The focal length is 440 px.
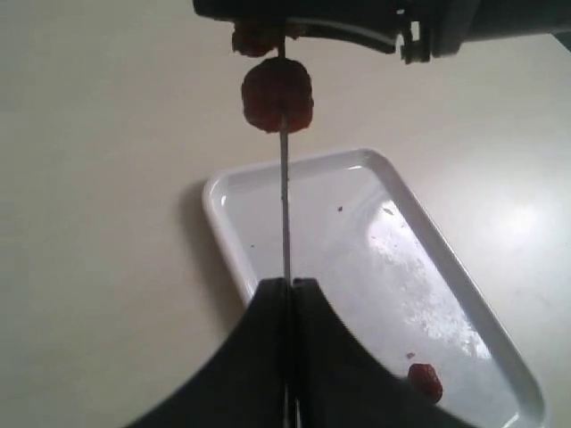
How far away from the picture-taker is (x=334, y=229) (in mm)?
344

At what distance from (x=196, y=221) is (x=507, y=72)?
53.6 centimetres

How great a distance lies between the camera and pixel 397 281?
0.340m

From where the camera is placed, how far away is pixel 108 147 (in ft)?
1.012

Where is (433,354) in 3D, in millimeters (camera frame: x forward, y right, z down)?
(316, 106, 114)

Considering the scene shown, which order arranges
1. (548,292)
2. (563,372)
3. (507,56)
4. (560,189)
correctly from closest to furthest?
1. (563,372)
2. (548,292)
3. (560,189)
4. (507,56)

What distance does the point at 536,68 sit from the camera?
68.2 centimetres

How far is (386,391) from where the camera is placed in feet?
0.220

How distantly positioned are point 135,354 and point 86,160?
133 millimetres

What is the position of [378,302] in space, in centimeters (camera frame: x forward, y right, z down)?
(32.2, 6.9, 7.9)

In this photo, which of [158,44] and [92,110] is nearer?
[92,110]

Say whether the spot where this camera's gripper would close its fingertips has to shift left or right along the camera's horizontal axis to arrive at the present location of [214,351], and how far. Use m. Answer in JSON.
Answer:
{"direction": "left", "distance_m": 0.042}

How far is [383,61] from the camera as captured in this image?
515 millimetres

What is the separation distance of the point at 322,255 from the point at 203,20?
26.1 centimetres

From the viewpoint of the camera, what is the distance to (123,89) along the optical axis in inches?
13.49

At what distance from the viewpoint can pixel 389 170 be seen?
399mm

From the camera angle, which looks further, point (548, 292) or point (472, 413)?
point (548, 292)

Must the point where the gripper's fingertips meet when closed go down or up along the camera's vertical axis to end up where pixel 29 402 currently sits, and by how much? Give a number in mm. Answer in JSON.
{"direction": "down", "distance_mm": 69}

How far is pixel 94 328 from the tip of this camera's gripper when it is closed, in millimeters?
167

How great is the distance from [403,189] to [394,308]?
0.373ft

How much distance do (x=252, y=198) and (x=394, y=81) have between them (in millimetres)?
263

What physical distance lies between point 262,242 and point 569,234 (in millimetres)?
355

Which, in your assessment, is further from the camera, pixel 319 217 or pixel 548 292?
pixel 548 292

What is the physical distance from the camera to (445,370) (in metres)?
0.313

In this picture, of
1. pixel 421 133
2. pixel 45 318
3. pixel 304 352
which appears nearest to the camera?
pixel 304 352

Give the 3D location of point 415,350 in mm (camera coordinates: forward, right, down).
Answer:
(312, 93, 111)

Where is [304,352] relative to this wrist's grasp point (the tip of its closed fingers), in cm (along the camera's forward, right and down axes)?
(-3.8, 0.2, -0.2)
